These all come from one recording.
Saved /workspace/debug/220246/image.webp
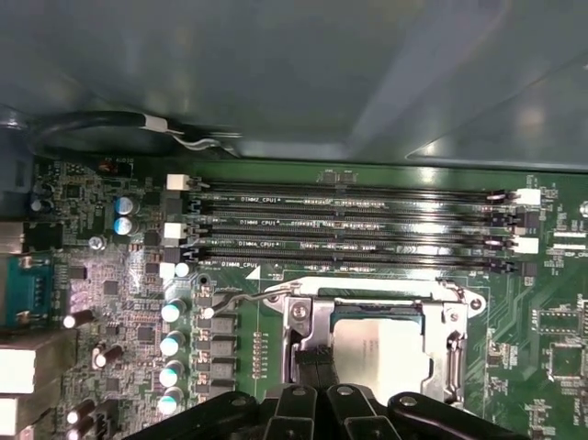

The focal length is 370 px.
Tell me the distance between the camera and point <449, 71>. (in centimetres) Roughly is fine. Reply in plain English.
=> Point <449, 71> sits 7 cm from the camera.
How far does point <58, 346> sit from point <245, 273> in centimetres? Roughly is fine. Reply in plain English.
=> A straight line from point <245, 273> to point <58, 346> would be 9 cm long.
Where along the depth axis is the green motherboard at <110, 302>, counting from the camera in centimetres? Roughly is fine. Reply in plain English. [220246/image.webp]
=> The camera sees the green motherboard at <110, 302> at a depth of 17 cm.
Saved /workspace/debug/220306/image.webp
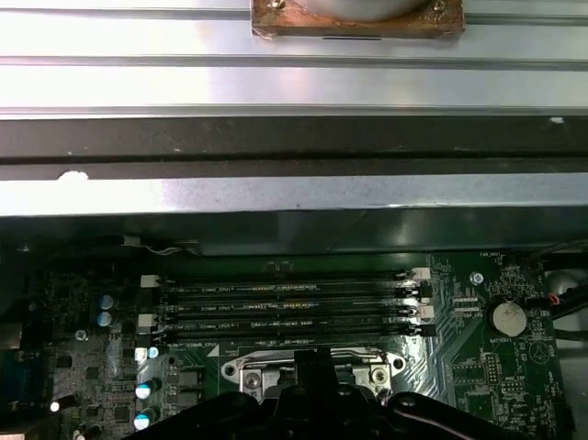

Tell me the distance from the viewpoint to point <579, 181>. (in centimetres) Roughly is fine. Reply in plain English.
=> The depth of point <579, 181> is 7 cm.
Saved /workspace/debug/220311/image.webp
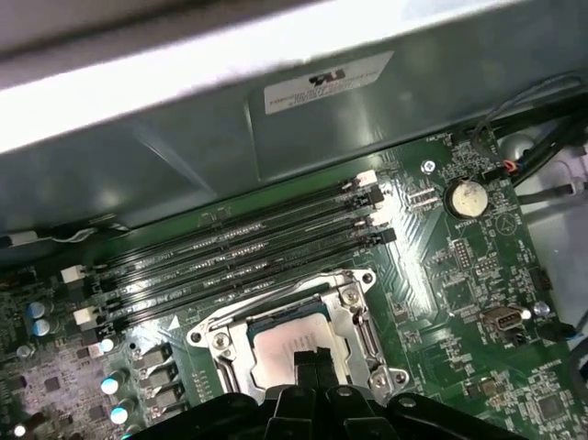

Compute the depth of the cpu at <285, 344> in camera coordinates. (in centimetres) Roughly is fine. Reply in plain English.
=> The camera sees the cpu at <285, 344> at a depth of 18 cm.
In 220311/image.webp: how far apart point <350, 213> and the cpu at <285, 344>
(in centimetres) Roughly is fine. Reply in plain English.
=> In the real scene, point <350, 213> and the cpu at <285, 344> are separated by 7 cm, point to point.
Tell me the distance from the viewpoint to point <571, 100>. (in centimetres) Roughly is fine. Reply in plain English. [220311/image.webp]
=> The distance between the lens and point <571, 100> is 22 cm.
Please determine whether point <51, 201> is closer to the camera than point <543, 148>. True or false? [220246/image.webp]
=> false
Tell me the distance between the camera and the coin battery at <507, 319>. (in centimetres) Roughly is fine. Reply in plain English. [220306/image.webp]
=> Relative to the camera, the coin battery at <507, 319> sits at a depth of 21 cm.
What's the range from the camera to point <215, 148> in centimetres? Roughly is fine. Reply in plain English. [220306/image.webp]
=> The range from the camera to point <215, 148> is 7 cm.
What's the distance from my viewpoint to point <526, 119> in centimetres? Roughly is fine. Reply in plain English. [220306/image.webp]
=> The estimated depth of point <526, 119> from the camera is 7 cm.
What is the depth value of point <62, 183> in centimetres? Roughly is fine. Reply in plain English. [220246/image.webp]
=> Looking through the camera, point <62, 183> is about 17 cm away.
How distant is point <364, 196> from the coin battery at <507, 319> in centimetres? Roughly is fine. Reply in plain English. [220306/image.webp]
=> distance from the coin battery at <507, 319> to point <364, 196> is roughly 19 cm
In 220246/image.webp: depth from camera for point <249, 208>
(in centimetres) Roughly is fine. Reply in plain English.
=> The scene depth at point <249, 208> is 17 cm.
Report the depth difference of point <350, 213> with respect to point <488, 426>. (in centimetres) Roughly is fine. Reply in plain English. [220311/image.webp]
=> The additional distance from the camera to point <350, 213>, beyond point <488, 426>, is 10 cm.
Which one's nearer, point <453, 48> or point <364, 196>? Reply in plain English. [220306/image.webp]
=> Of point <453, 48> and point <364, 196>, the one in front from the camera's view is point <364, 196>.
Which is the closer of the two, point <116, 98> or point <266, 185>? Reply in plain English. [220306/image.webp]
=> Checking point <116, 98> against point <266, 185>, the one with less depth is point <266, 185>.
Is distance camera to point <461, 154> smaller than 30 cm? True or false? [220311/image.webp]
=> true
